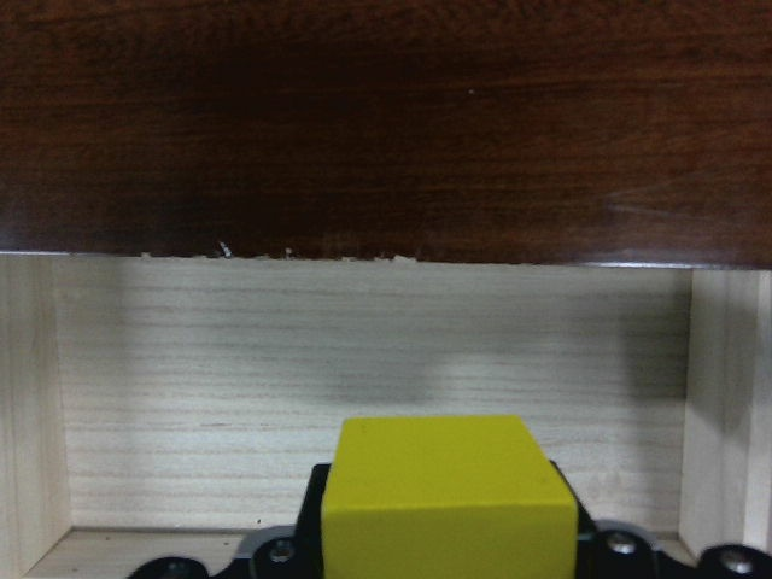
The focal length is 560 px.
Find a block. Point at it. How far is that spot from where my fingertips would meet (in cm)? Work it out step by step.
Where the fingertips would meet: pixel (432, 491), depth ≈ 16.0 cm
Block: pixel (449, 497), depth ≈ 10.7 cm
Forward = object depth − fingertip depth = 10.7 − 16.0 = -5.3 cm
Right of the fingertips ≈ -0.1 cm
Down from the fingertips ≈ -1.8 cm
Straight-line distance = √(forward² + right² + down²) = √((-5.3)² + (-0.1)² + (-1.8)²) = 5.6 cm
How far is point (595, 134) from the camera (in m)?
0.163
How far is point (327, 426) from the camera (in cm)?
26.3
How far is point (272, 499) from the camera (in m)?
0.266
